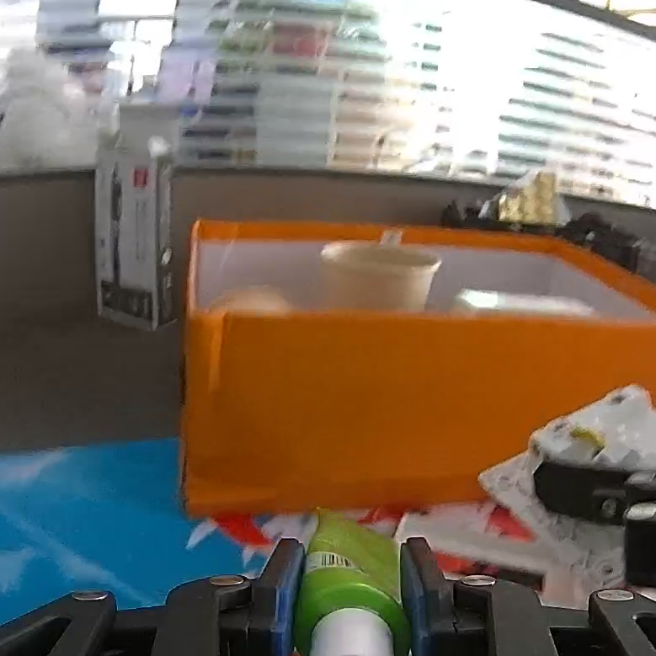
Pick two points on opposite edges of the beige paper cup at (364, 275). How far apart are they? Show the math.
Real size ≈ 6.7 cm
Edges: (323, 275), (432, 277)
Apparent size = √((432 − 323)² + (277 − 275)²) = 109 px
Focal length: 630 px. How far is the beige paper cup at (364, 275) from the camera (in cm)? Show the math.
Depth = focal length × real size ÷ apparent size = 630 × 6.7 ÷ 109 = 38.7 cm
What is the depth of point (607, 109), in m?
0.597
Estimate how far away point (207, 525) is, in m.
0.285
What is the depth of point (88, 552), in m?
0.257
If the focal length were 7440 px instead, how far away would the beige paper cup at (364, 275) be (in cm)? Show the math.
Depth = focal length × real size ÷ apparent size = 7440 × 6.7 ÷ 109 = 457.3 cm
